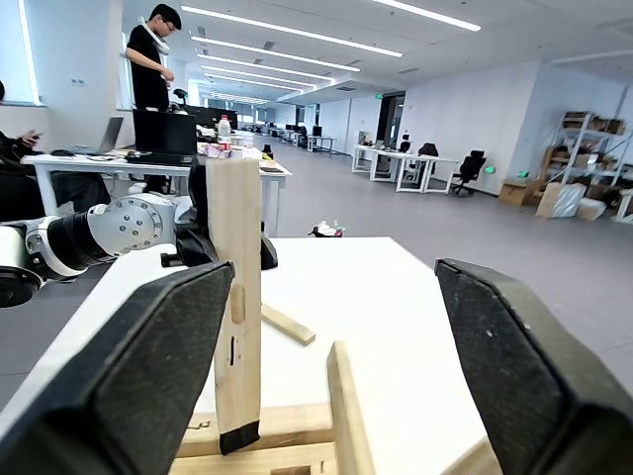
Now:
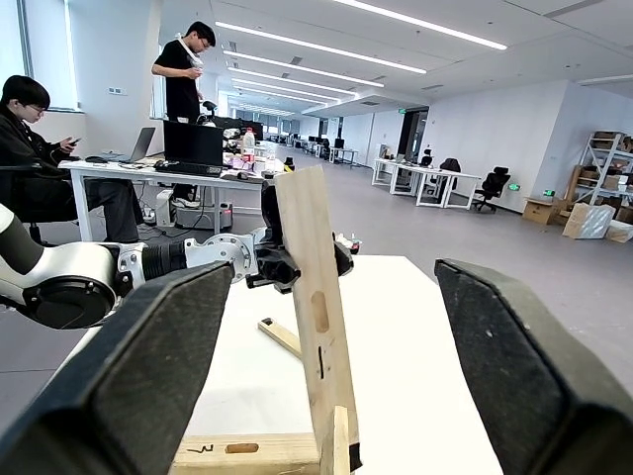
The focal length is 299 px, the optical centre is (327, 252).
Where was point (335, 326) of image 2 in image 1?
moved
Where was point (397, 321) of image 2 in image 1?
[384, 297]
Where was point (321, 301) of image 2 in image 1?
moved
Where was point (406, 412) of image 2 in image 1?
[398, 379]
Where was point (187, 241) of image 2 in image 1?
moved
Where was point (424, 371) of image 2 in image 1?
[414, 341]
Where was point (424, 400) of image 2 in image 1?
[415, 367]
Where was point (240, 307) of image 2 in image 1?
hidden
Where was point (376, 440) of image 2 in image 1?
[371, 407]
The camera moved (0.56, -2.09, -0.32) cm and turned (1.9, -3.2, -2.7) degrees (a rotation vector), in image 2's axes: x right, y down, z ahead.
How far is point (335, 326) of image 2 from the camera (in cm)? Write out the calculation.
Match in image 1: it moved, so can't triangulate
Estimated depth ≈ 23.5 cm
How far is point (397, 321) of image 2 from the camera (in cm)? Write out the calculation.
Match in image 1: (384, 297)
Lens distortion: small
With the camera's turn undone = (384, 297) rotated by (-1.9, 3.2, 2.7) degrees = (399, 311)
Disparity in y = 311 - 321 = -10 px
Pixels from centre = 311 - 252 = 59 px
Depth = (focal length × move down - pixels from centre × move ahead) / disparity = (299 × (-2.09) - 59 × (-0.32)) / (-10) = (-624.91 - (-18.88)) / (-10) = -606.03 / (-10) = 60.6 cm
